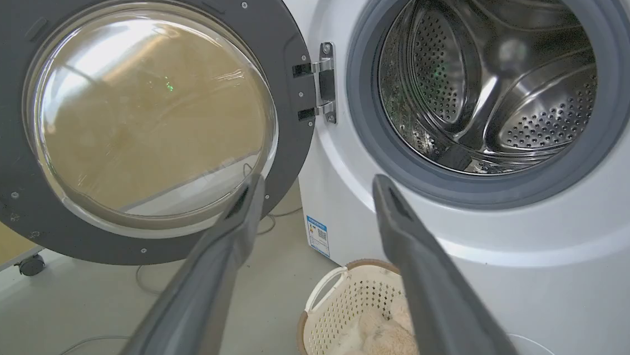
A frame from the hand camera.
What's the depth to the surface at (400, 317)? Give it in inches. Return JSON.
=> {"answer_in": 18.2}
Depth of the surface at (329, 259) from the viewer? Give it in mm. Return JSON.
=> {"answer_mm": 760}
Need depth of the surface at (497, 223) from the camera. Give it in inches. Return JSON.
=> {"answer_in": 15.0}
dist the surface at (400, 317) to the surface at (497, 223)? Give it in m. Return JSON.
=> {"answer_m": 0.219}
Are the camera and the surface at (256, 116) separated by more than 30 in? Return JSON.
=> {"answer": false}
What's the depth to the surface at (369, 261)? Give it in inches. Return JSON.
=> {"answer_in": 21.4}
